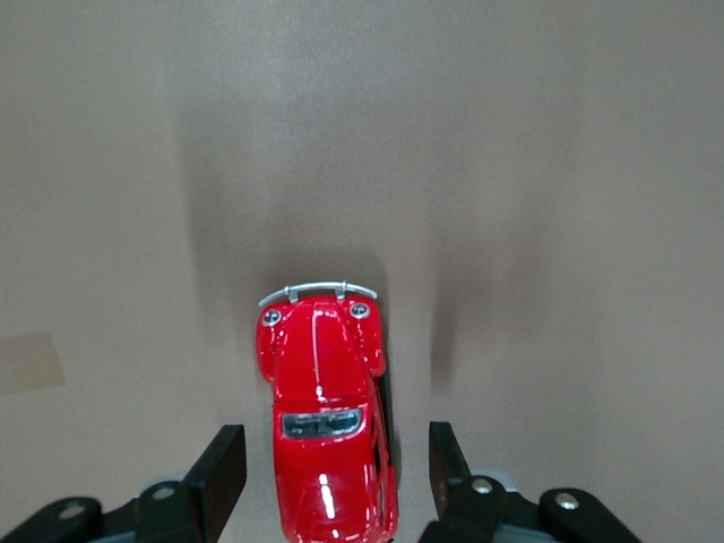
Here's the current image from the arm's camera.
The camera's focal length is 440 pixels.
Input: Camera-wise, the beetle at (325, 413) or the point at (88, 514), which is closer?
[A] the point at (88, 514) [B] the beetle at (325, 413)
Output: A
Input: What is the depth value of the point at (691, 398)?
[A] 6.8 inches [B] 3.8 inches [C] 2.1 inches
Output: A
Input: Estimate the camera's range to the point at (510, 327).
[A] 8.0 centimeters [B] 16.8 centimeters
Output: B
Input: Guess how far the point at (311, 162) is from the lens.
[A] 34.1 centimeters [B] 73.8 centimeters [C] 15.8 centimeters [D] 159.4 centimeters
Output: C
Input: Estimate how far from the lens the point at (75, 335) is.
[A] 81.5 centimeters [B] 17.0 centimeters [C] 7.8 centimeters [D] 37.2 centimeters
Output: B
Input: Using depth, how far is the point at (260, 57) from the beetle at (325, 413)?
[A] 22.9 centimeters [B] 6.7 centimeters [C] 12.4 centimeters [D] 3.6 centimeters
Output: C
